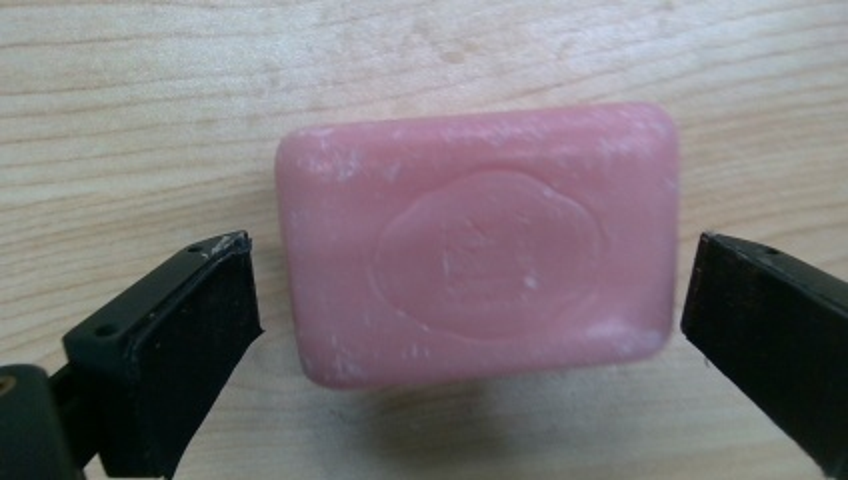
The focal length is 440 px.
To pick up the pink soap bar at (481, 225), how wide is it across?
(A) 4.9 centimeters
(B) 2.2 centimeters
A
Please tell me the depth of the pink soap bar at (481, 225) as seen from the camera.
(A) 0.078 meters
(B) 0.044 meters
A
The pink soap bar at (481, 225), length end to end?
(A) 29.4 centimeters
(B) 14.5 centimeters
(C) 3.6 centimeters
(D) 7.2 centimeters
D
